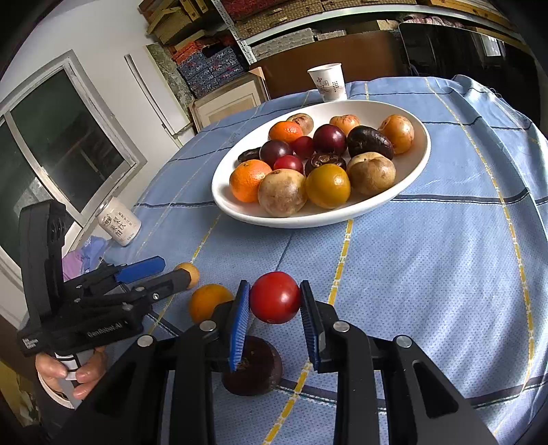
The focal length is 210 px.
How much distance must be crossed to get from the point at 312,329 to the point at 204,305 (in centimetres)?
8.8

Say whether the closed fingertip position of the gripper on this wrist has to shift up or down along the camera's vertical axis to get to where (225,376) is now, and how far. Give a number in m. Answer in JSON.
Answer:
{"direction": "down", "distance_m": 0.055}

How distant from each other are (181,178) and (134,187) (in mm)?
1048

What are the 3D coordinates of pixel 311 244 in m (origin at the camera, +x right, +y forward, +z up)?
(0.030, 0.173, -0.009)

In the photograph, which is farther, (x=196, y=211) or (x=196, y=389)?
(x=196, y=211)

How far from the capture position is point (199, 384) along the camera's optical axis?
0.05 m

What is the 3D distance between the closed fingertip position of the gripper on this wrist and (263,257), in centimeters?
6.0

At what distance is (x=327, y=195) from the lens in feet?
0.51

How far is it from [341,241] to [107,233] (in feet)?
4.42

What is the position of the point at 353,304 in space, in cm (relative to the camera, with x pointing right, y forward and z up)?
(5.3, 12.9, -4.8)

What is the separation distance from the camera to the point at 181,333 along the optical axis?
166mm

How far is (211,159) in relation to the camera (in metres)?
0.41

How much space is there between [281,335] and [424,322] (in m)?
0.10

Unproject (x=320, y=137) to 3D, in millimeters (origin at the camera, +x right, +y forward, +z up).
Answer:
(49, 211, 105)

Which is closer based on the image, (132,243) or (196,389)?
(196,389)

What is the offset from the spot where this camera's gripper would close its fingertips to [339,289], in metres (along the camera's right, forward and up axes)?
(0.044, 0.010, -0.003)

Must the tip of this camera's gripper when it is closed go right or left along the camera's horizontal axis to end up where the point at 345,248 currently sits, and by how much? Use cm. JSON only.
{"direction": "right", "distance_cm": 5.3}

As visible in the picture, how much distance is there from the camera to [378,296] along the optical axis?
124mm

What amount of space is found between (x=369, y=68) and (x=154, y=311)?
132.6 centimetres

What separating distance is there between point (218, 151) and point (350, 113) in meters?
0.29

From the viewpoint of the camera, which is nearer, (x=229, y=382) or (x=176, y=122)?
(x=229, y=382)

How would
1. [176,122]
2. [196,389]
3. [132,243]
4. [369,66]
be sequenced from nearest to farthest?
[196,389] < [132,243] < [369,66] < [176,122]

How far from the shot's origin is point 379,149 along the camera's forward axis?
160mm

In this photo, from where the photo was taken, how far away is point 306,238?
7.09 inches

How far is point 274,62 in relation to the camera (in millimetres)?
968

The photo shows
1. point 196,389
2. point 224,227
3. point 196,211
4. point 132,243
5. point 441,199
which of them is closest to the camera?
point 196,389

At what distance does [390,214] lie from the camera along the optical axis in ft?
0.52
